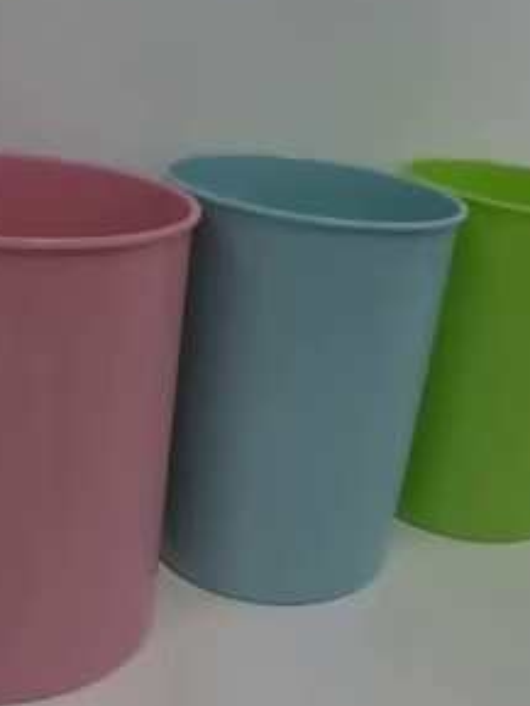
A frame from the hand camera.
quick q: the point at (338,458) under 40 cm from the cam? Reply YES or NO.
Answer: NO
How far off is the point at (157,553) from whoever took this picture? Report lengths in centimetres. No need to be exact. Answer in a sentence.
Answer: From the lens, the point at (157,553) is about 49 cm away.
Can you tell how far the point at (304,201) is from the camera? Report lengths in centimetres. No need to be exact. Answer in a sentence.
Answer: The distance between the lens and the point at (304,201) is 60 cm.
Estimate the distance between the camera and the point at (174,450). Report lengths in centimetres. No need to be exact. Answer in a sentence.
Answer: Looking through the camera, the point at (174,450) is about 53 cm away.
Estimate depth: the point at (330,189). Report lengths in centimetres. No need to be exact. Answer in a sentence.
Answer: The photo places the point at (330,189) at a depth of 60 cm.
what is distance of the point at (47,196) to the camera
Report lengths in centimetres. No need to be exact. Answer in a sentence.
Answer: The camera sees the point at (47,196) at a depth of 51 cm.
